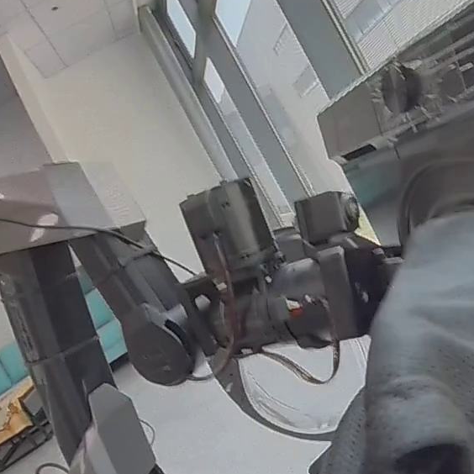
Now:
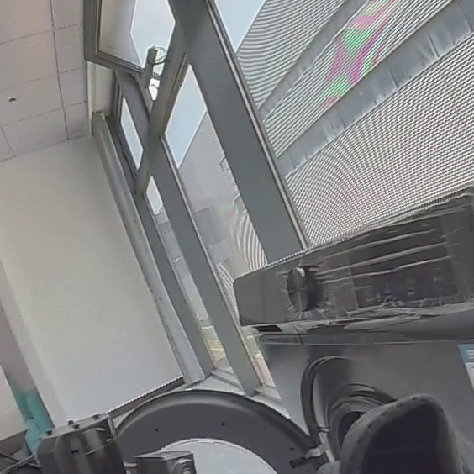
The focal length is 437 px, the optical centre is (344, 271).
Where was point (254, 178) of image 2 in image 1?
[321, 39]
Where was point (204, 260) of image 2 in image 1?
[276, 143]
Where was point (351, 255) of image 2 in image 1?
[454, 33]
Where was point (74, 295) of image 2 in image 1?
[147, 191]
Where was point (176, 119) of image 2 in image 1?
out of view
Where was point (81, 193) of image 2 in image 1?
[139, 91]
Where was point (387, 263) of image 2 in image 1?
out of view
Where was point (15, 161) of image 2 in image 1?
[69, 71]
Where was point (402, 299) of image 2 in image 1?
out of view
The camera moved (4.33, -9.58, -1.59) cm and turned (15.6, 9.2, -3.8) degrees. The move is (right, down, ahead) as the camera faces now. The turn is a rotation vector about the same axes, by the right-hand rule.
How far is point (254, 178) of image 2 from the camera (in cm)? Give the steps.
Same point in image 1: (321, 39)
Lens distortion: too large to triangulate
Depth by eye ≈ 170.5 cm
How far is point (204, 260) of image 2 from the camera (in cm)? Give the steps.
Same point in image 1: (276, 143)
Lens distortion: small
With the camera's turn undone = (276, 143) rotated by (-15.6, -9.2, 3.8) degrees = (211, 257)
Parallax in x = 211 - 204 = 7 px, too small to triangulate
Depth by eye ≈ 304.9 cm
